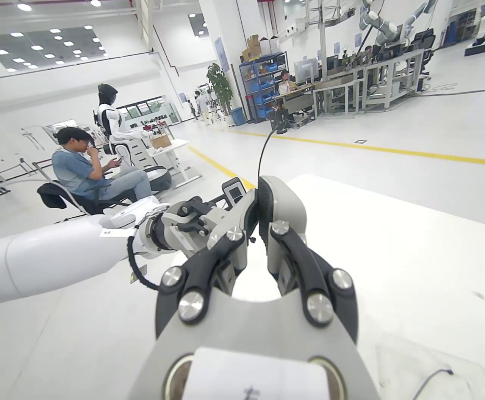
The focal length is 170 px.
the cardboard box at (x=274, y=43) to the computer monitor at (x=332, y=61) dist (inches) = 62
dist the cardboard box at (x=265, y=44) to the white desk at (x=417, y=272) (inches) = 215
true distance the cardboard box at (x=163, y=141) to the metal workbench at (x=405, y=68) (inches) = 181
